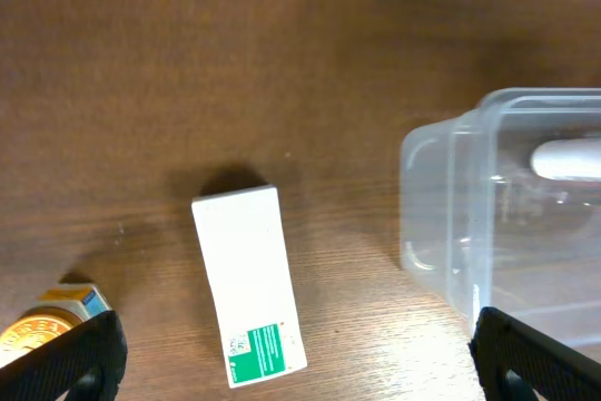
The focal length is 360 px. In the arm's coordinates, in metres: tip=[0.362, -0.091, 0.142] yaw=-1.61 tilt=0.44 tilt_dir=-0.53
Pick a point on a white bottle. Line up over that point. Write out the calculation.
White bottle: pixel (589, 159)
Spot straight below the gripper: (255, 241)
Gap right in the image: about 0.219 m
Gap up in the image: about 0.053 m
Image right, in the arm's axes = (cos(yaw), sin(yaw)) = (cos(-1.61), sin(-1.61)) = (-0.039, -0.999)
Image up, in the arm's axes = (-sin(yaw), cos(yaw)) = (0.999, -0.039)
Move = gap right * image right + gap up * image up = 0.219 * (-0.039, -0.999) + 0.053 * (0.999, -0.039) = (0.044, -0.221) m
New position = tip + move = (0.362, -0.091) + (0.044, -0.221) = (0.406, -0.312) m
Distance to move = sqrt(0.044^2 + (-0.221)^2) = 0.225 m
Lined up before moving (within 0.02 m)? 0.225 >= 0.02, so no
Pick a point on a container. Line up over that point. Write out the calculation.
Container: pixel (532, 245)
Spot straight below the gripper: (255, 241)
Gap right in the image: about 0.231 m
Gap up in the image: about -0.016 m
Image right, in the arm's axes = (cos(yaw), sin(yaw)) = (cos(-1.61), sin(-1.61)) = (-0.039, -0.999)
Image up, in the arm's axes = (-sin(yaw), cos(yaw)) = (0.999, -0.039)
Move = gap right * image right + gap up * image up = 0.231 * (-0.039, -0.999) + (-0.016) * (0.999, -0.039) = (-0.025, -0.230) m
New position = tip + move = (0.362, -0.091) + (-0.025, -0.230) = (0.337, -0.321) m
Distance to move = sqrt((-0.025)^2 + (-0.230)^2) = 0.231 m
Lined up before moving (within 0.02 m)? 0.231 >= 0.02, so no
